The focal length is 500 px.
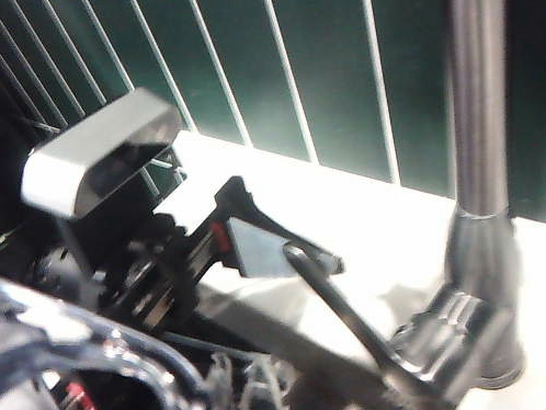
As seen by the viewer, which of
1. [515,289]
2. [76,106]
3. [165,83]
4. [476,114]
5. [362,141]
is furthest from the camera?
[76,106]

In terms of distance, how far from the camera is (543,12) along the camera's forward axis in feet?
0.76

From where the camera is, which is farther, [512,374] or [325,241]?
[325,241]

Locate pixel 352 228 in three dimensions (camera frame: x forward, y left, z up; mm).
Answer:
(435, -69, -21)

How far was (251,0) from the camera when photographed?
1.128 ft

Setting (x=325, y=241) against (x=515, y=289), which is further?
(x=325, y=241)

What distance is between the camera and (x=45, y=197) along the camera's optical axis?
207 millimetres

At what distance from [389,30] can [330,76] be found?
64 mm

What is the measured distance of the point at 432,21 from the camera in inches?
10.65

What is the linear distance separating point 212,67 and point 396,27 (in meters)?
0.19

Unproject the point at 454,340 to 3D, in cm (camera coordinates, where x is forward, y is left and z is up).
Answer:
(24.6, -8.9, -6.6)

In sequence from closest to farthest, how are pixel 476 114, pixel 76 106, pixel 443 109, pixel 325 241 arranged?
pixel 476 114 < pixel 443 109 < pixel 325 241 < pixel 76 106

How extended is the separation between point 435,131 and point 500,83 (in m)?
0.14

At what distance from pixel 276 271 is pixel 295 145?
17.9cm

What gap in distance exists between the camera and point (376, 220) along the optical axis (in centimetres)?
41.2

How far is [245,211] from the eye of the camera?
275 mm

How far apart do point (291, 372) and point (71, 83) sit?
0.47 metres

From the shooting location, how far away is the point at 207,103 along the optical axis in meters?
0.47

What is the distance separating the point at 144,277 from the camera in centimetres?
25.4

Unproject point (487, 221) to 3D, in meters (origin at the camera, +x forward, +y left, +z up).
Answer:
(0.230, -0.099, -0.008)

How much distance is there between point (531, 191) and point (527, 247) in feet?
0.13

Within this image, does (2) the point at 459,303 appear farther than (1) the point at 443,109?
No

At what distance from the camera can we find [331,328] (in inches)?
14.79
